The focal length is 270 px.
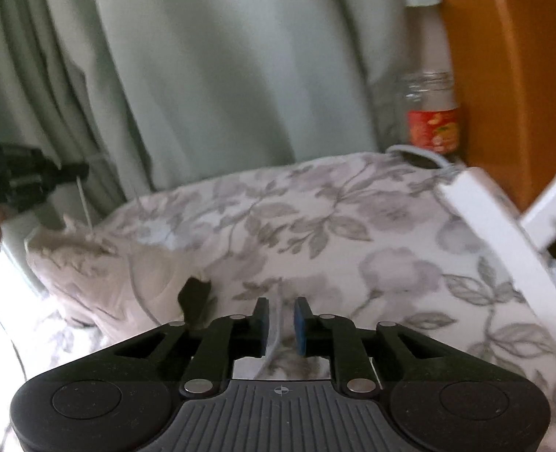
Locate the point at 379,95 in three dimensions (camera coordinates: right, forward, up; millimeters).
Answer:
(123, 293, 161)

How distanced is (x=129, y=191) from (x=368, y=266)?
0.478m

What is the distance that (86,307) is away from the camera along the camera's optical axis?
0.180m

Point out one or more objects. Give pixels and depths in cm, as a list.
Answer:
- pale shoe [100, 269]: 18.4 cm
- red label [433, 116]: 24.0 cm
- floral cloth [320, 226]: 25.5 cm

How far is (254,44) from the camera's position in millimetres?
289

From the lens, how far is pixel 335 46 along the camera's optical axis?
0.830ft

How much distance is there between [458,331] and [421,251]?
7.5 cm

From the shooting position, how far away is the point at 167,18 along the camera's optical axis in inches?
10.34

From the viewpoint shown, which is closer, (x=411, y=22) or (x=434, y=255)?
(x=434, y=255)

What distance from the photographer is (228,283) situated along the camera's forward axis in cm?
22.9

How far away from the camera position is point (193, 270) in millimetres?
190

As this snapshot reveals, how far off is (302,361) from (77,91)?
0.605 m

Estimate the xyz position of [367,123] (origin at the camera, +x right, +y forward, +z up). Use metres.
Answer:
(0.112, 0.316, 0.129)

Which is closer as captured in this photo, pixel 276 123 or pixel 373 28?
pixel 373 28

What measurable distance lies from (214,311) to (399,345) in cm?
16.6

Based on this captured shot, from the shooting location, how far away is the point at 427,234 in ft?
0.664

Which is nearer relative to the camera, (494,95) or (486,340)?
(486,340)

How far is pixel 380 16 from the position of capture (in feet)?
0.731
